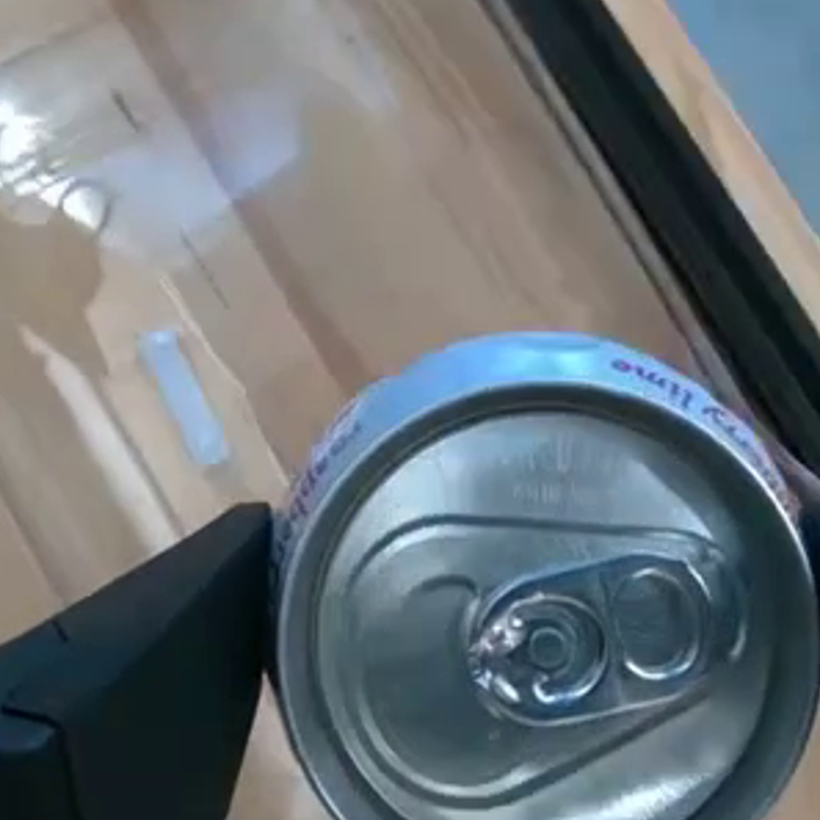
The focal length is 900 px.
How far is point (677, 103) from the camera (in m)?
0.248
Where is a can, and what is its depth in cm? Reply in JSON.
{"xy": [545, 611], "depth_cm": 9.2}
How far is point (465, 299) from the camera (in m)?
0.251
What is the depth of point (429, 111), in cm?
25.6
